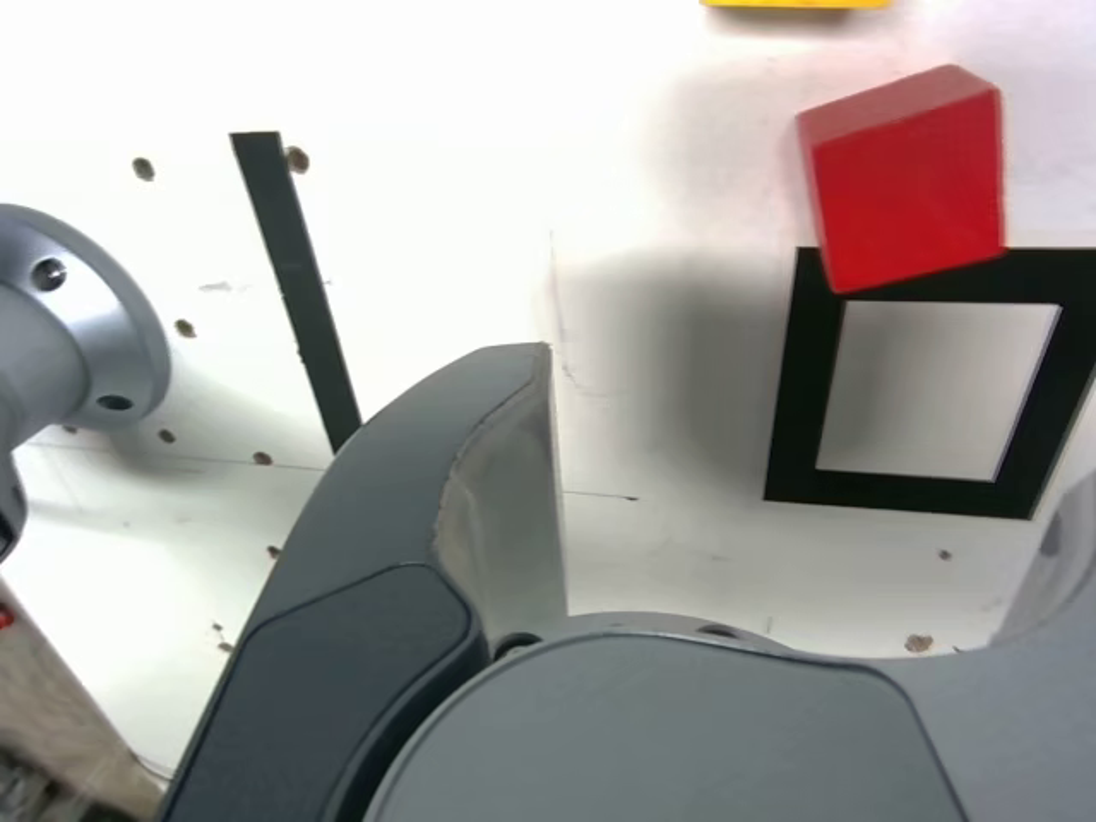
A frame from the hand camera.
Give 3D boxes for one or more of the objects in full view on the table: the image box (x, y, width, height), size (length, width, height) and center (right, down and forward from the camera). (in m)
red cube: [798, 65, 207, 228]; [0.042, 0.040, 0.041]; [0.090, -0.063, 0.177] m

